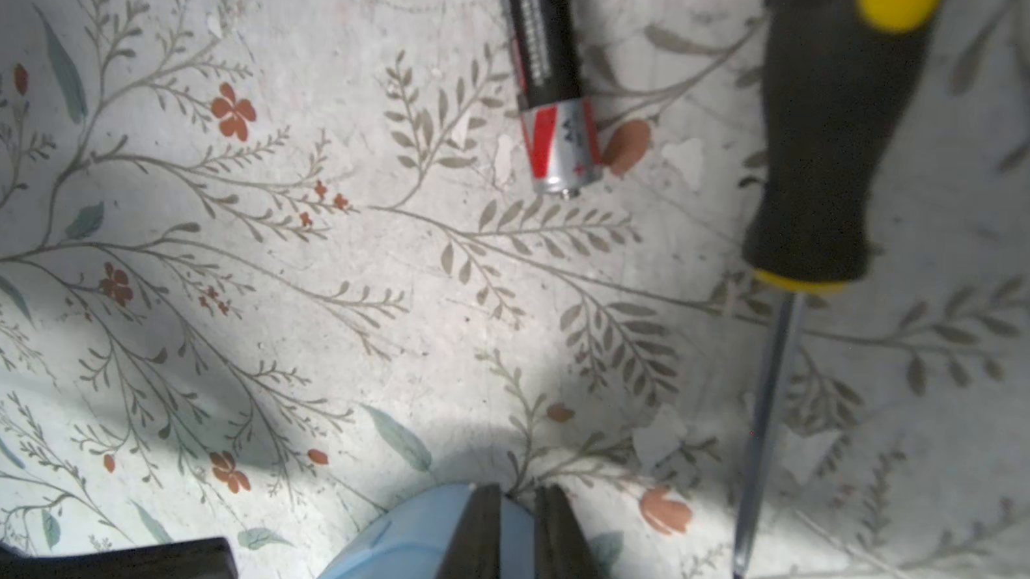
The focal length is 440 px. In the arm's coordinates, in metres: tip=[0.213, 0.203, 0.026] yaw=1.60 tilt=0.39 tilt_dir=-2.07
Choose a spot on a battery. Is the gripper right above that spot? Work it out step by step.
Battery: at (542, 38)
Where the gripper would land: (548, 452)
Error right in the image ≈ 0.002 m
Error up in the image ≈ 0.088 m
Image right, in the arm's axes = (cos(yaw), sin(yaw)) = (cos(1.60), sin(1.60)) = (-0.029, 1.000)
Image up, in the arm's axes = (-sin(yaw), cos(yaw)) = (-1.000, -0.029)
Move = error right · image right + error up · image up = 0.002 · (-0.029, 1.000) + 0.088 · (-1.000, -0.029) = (-0.088, -0.001) m
Target = tip + move = (0.213, 0.203) + (-0.088, -0.001) = (0.125, 0.202) m
Length of the move = √((-0.088)² + (-0.001)²) = 0.088 m
Lined up (within 0.02 m)? 0.088 ≥ 0.02, so no
